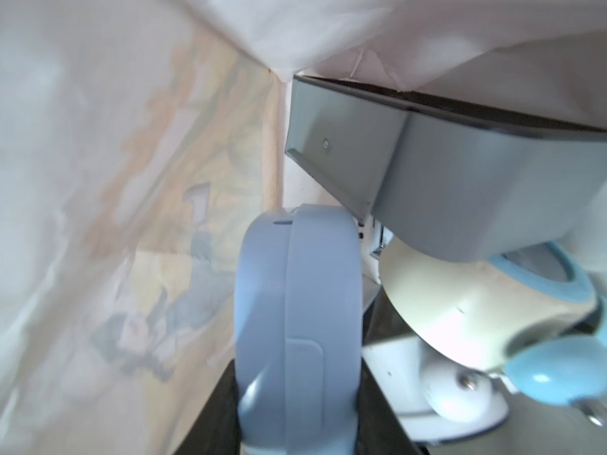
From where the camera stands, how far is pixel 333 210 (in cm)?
8.7

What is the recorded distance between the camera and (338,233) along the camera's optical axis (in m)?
0.079

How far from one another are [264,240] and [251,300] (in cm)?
1.7

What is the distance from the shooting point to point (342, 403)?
0.236 ft

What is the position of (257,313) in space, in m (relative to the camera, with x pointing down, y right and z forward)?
(0.022, -0.013, 0.070)

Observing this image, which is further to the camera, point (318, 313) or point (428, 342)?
point (428, 342)

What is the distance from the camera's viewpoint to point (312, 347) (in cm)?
6.9

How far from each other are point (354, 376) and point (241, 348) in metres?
0.033

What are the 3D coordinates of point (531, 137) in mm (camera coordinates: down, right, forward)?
(-23, 62, 72)

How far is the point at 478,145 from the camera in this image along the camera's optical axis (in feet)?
0.246

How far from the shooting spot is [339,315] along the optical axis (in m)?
0.070

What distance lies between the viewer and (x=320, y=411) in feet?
0.233

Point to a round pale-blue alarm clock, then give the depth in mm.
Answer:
(298, 299), 70 mm

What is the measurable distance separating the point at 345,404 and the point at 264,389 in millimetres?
23

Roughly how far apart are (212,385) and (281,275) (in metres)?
0.178

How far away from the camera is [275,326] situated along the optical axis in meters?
0.069
